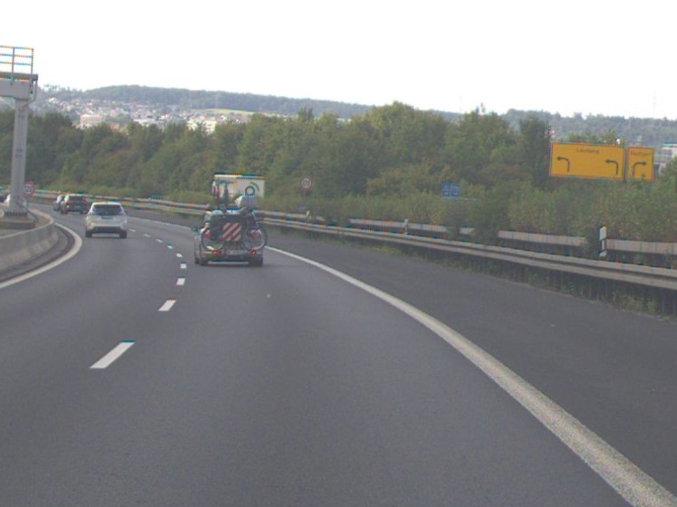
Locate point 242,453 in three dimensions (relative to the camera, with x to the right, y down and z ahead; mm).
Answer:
(-599, 1249, 19340)

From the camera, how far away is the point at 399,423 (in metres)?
22.4

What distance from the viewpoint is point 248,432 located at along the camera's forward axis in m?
21.3

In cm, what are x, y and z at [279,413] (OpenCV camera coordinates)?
(-45, 121, 2343)

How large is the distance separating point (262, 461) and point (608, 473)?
84.9 inches

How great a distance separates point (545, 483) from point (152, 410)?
6707 millimetres

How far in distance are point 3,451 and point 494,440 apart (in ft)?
11.3

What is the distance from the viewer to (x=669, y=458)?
19.3 meters

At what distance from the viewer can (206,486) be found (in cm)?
1720

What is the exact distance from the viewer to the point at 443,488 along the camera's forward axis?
16962 millimetres

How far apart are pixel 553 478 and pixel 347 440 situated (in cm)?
317

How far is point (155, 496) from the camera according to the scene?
54.5ft

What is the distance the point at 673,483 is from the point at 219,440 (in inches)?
158

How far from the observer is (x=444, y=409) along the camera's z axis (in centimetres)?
2400

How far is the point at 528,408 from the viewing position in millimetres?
24012

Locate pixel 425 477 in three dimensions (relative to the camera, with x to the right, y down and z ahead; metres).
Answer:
(0.50, 1.30, 17.91)

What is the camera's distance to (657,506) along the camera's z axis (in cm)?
1615
